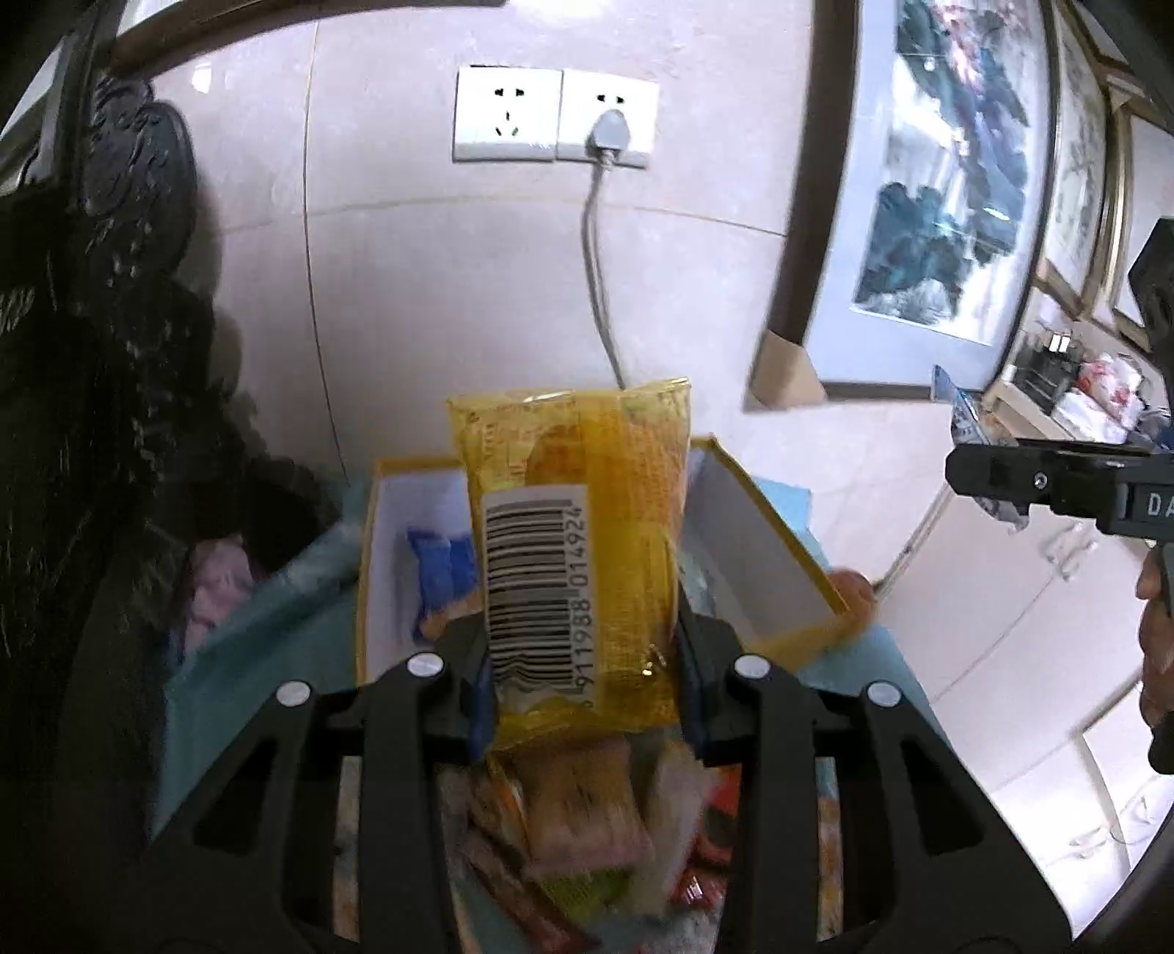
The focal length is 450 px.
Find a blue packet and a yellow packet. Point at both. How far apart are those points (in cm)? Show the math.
Blue packet: pixel (441, 580), depth ≈ 36.5 cm
Yellow packet: pixel (580, 544), depth ≈ 9.6 cm
Gap in the image plane ≈ 14.7 cm
Depth gap = 36.5 − 9.6 = 26.9 cm
Distance = √(gap in the image plane² + depth gap²) = √(14.7² + 26.9²) = 30.7 cm
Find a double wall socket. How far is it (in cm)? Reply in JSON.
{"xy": [555, 114], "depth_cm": 28.6}
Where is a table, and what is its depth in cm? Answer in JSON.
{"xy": [243, 661], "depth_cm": 28.4}
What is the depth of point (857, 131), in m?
0.30
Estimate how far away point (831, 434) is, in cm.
62.3
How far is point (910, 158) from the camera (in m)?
0.34
